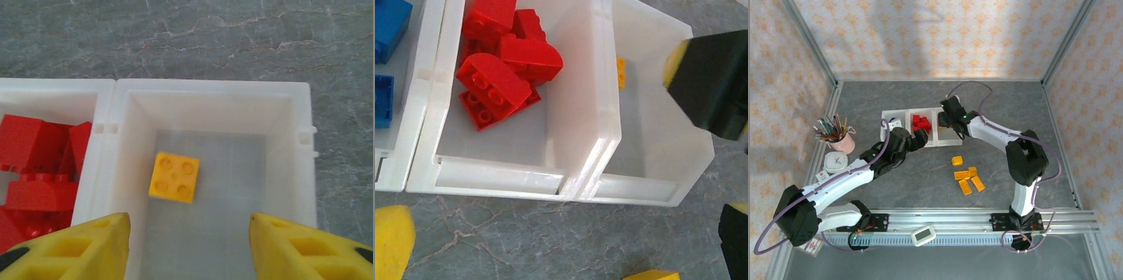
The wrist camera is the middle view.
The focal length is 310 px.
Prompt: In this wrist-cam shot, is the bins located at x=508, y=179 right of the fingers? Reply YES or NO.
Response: NO

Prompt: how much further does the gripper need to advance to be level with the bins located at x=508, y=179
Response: 10.0 centimetres

